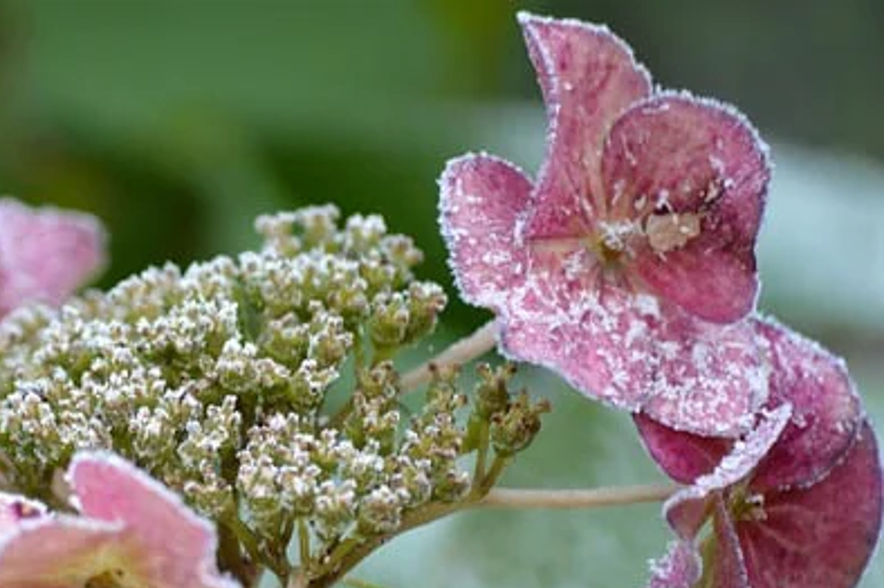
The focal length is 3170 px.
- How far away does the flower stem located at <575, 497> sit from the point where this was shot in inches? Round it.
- 10 inches.
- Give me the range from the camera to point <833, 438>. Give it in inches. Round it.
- 10 inches.
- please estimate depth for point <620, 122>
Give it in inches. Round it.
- 10 inches.
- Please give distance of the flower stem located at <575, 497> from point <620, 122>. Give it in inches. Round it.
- 1 inch.
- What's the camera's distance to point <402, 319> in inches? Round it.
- 10 inches.
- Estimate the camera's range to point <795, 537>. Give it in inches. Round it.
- 10 inches.
